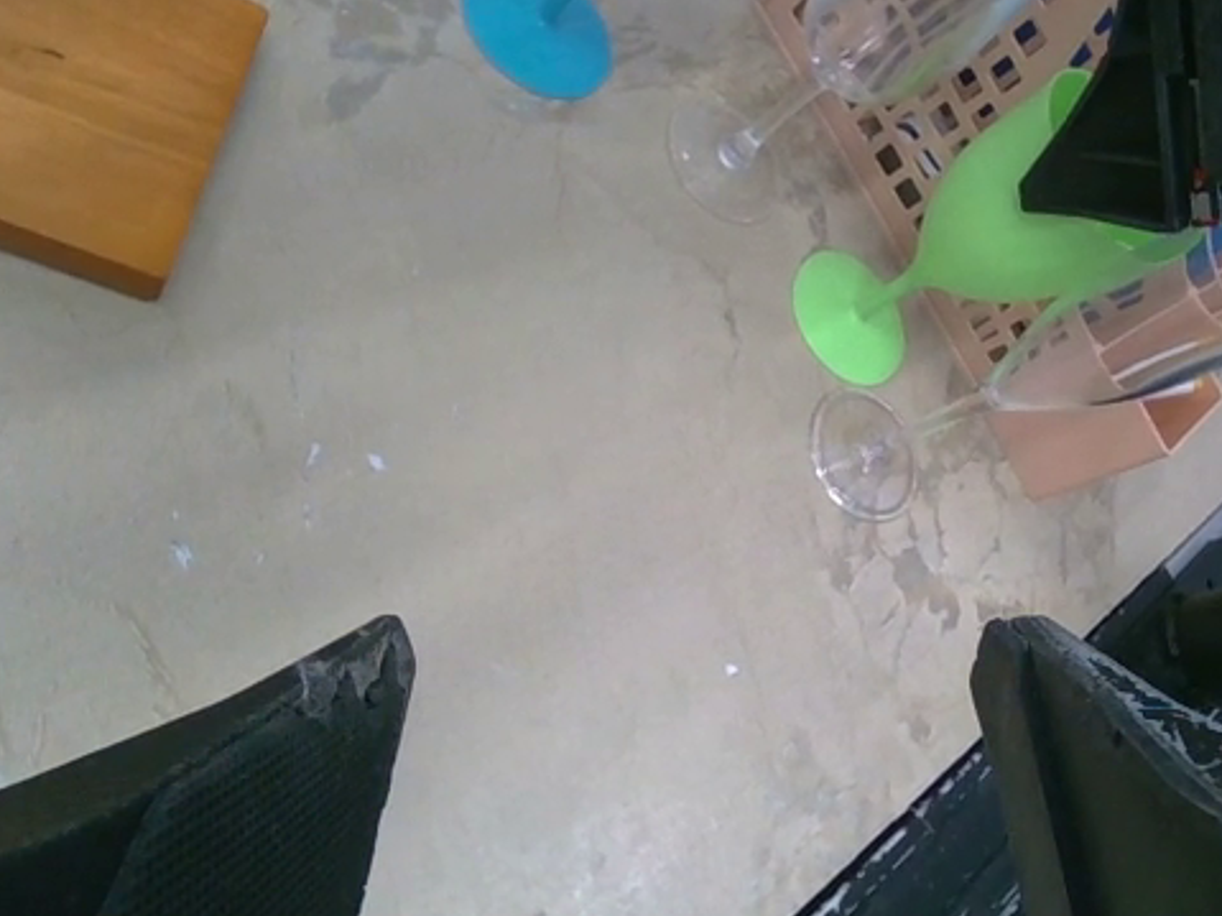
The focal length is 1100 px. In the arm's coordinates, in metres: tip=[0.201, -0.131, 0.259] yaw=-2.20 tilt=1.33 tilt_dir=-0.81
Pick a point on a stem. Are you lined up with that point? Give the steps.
Stem: pixel (741, 144)
Where the gripper would land if lowered straight down: (256, 819)
Error right in the image ~ 0.162 m
Error up in the image ~ 0.332 m
Image right, in the arm's axes = (cos(yaw), sin(yaw)) = (cos(-2.20), sin(-2.20)) = (-0.589, -0.808)
Image up, in the arm's axes = (-sin(yaw), cos(yaw)) = (0.808, -0.589)
Move = error right * image right + error up * image up = 0.162 * (-0.589, -0.808) + 0.332 * (0.808, -0.589) = (0.173, -0.326) m
Target = tip + move = (0.201, -0.131) + (0.173, -0.326) = (0.374, -0.457) m
Length of the move = sqrt(0.173**2 + (-0.326)**2) = 0.369 m
Lined up (within 0.02 m)? 0.369 >= 0.02, so no
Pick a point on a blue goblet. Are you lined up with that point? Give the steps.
Blue goblet: pixel (539, 34)
Where the gripper would land if lowered straight down: (256, 819)
Error right in the image ~ 0.053 m
Error up in the image ~ 0.342 m
Image right, in the arm's axes = (cos(yaw), sin(yaw)) = (cos(-2.20), sin(-2.20)) = (-0.589, -0.808)
Image up, in the arm's axes = (-sin(yaw), cos(yaw)) = (0.808, -0.589)
Move = error right * image right + error up * image up = 0.053 * (-0.589, -0.808) + 0.342 * (0.808, -0.589) = (0.245, -0.244) m
Target = tip + move = (0.201, -0.131) + (0.245, -0.244) = (0.446, -0.375) m
Length of the move = sqrt(0.245**2 + (-0.244)**2) = 0.346 m
Lined up (within 0.02 m)? 0.346 >= 0.02, so no
